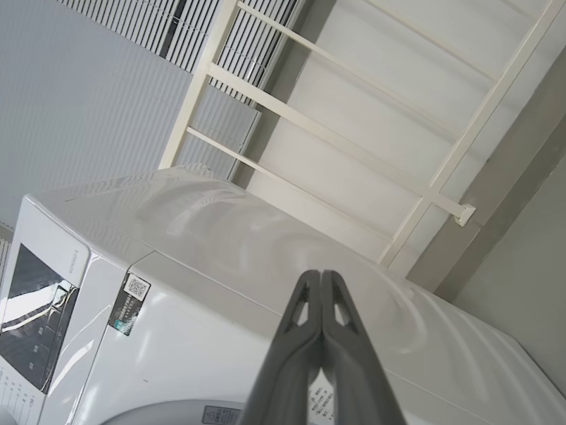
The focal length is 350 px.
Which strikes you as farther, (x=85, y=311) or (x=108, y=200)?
(x=108, y=200)

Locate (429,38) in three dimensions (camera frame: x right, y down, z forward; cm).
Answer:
(41.7, -49.7, 97.8)

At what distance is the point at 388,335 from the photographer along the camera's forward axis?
414 mm

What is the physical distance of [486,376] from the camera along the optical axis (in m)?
0.43

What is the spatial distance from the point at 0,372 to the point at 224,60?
908 mm

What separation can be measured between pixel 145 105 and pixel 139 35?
0.661 ft

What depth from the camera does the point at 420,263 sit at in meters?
1.14

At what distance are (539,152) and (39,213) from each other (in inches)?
46.69

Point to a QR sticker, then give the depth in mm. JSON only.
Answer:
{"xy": [129, 303], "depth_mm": 328}

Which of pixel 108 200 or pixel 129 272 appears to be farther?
pixel 108 200

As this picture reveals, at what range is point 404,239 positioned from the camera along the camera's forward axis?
1082 millimetres

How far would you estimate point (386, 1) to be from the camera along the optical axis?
39.24 inches

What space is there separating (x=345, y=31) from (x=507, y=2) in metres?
0.45

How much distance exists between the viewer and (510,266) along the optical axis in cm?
91.3

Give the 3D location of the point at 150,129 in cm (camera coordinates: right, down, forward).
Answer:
(-42.3, -26.4, 115.2)

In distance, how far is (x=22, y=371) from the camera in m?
0.38

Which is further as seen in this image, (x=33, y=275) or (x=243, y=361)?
(x=33, y=275)

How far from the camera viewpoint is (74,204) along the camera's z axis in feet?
1.22
